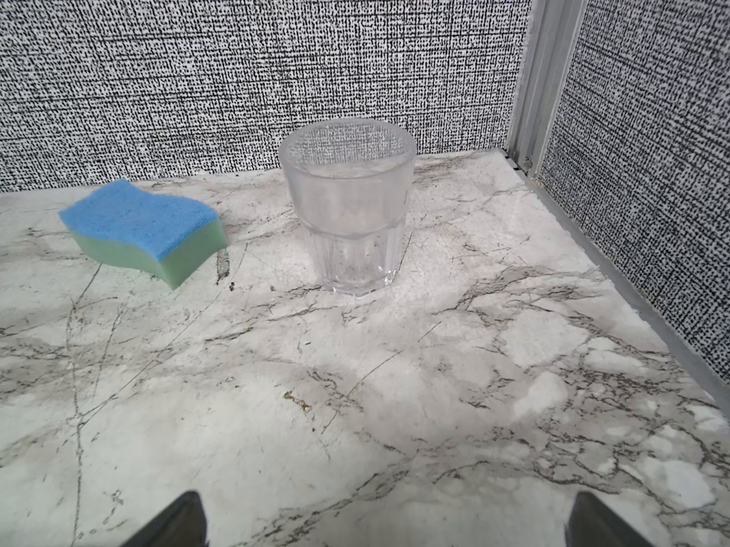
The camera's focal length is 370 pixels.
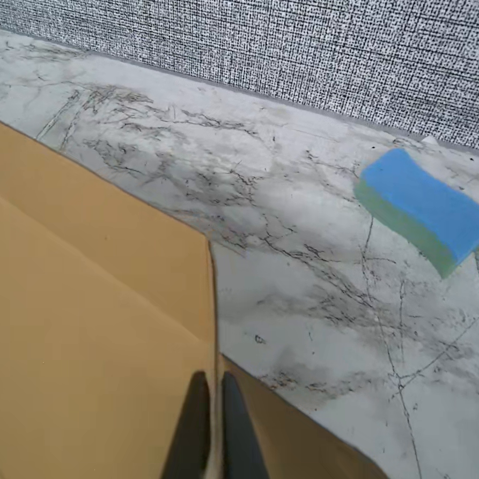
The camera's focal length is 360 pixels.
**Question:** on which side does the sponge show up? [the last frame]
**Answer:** right

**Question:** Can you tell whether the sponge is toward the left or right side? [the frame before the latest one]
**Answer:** left

